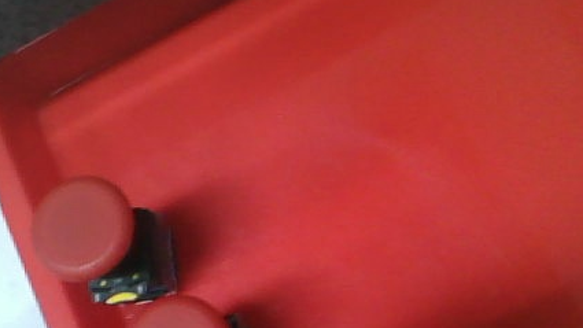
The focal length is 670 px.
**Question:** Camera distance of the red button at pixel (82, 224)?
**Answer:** 24.0 cm

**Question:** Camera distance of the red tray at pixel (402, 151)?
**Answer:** 29.8 cm

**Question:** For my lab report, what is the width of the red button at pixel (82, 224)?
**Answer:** 3.7 cm

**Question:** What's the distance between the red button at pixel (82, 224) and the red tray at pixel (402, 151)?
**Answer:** 14.5 cm

